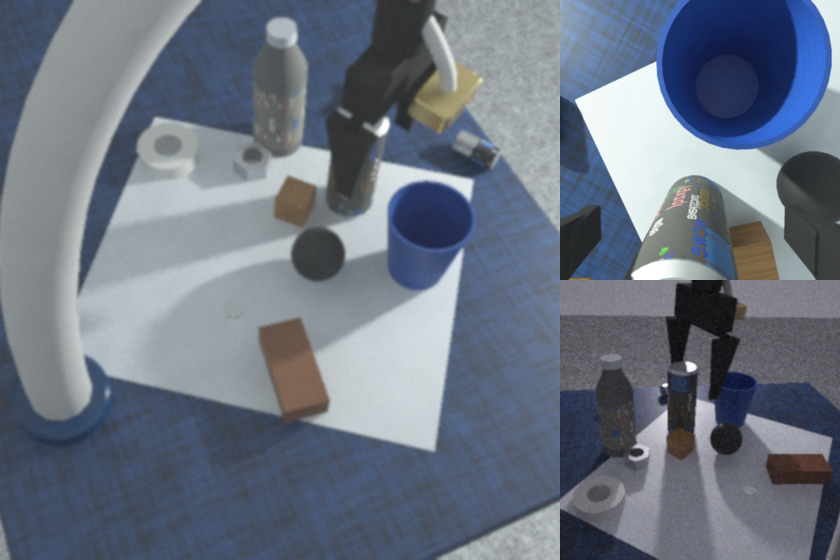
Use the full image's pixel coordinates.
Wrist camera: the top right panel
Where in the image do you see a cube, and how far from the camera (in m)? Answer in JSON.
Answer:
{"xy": [753, 252], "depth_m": 0.184}

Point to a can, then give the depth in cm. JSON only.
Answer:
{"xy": [687, 237], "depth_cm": 10.2}

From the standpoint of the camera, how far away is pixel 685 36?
13.5 cm

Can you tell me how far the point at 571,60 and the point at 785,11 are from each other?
18.5cm

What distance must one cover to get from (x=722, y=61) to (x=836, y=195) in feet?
0.444

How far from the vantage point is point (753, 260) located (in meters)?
0.185

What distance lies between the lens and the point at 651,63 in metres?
0.206

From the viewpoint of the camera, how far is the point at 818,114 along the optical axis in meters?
0.206

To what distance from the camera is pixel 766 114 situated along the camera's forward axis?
15.8cm

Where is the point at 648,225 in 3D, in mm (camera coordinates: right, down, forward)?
(-50, 83, 221)

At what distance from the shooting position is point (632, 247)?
22.4 cm

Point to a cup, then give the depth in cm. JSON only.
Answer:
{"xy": [744, 69], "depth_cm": 20.0}

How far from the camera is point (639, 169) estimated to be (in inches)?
8.49

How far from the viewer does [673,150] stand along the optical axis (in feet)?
0.698

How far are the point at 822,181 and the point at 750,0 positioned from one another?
12.3 centimetres

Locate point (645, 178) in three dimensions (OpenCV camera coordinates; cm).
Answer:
(-5.3, 3.7, 21.6)

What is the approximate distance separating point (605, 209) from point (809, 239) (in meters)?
0.188

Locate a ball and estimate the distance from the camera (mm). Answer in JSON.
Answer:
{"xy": [818, 185], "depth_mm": 158}
